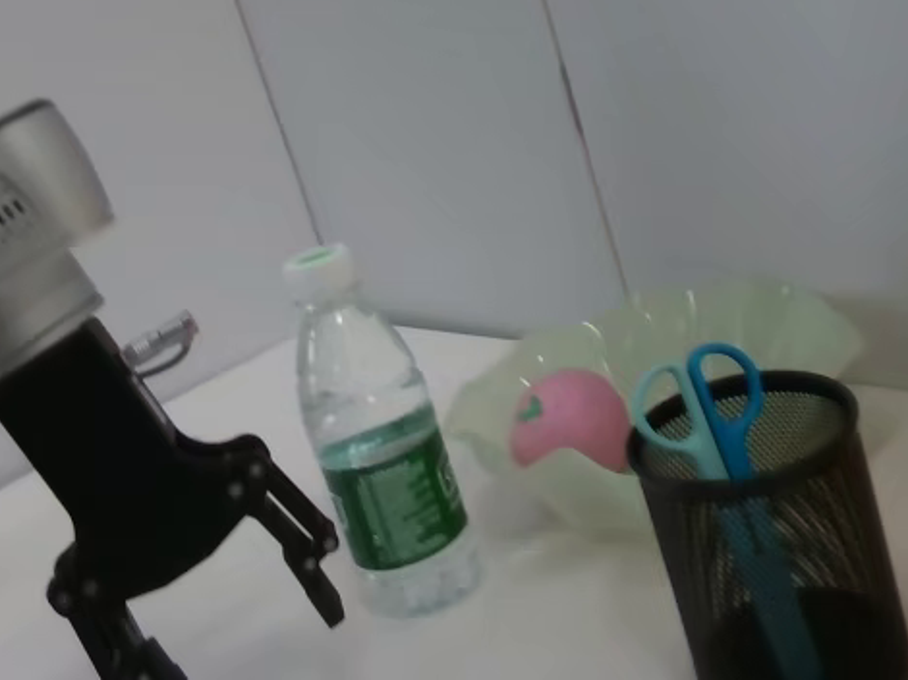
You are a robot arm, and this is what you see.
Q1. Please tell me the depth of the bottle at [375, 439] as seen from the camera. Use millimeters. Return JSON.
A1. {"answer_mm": 534}

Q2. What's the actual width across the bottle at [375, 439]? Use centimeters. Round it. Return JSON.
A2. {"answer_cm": 6}

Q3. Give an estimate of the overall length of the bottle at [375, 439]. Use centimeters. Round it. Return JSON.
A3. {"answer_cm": 18}

